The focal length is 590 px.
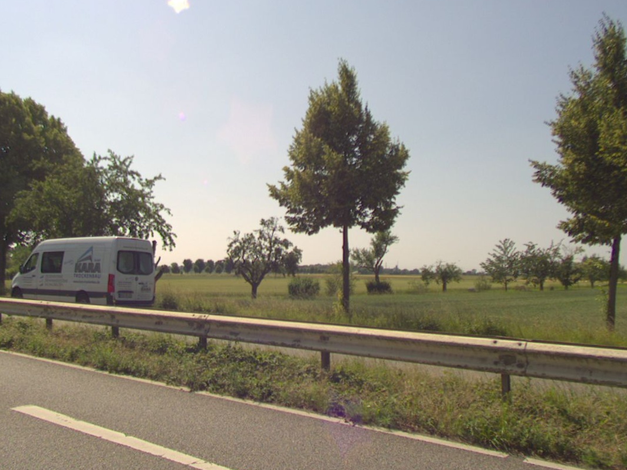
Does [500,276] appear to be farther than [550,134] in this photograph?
Yes

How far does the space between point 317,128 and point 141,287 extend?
34.4ft

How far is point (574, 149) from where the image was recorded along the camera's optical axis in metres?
19.3

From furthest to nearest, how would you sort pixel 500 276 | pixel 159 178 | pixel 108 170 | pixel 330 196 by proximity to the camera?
pixel 500 276 → pixel 159 178 → pixel 108 170 → pixel 330 196

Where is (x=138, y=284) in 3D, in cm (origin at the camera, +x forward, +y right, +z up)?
(1725, -531, -145)

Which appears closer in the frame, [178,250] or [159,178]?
[178,250]

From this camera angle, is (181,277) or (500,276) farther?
(500,276)

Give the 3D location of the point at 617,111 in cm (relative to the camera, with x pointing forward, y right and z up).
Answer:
(1794, 835, 332)

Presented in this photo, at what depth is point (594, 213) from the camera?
66.0 feet

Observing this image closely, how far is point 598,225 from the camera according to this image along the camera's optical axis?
18.4 metres

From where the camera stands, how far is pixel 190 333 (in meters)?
7.86

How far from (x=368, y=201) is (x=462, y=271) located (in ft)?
161

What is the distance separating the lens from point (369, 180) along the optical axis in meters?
23.4

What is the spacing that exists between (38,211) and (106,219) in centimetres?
483

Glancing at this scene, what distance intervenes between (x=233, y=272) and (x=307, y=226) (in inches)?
881

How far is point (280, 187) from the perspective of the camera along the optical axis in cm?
2558

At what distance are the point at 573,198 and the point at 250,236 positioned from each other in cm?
2866

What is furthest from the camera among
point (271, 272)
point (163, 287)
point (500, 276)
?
point (500, 276)

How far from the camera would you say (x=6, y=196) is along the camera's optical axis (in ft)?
114

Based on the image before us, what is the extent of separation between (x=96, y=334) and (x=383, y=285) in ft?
166

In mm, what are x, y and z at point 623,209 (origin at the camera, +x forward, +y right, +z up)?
(18029, 8596, 682)

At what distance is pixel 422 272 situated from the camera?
7011cm

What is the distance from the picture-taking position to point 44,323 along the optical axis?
10058 mm
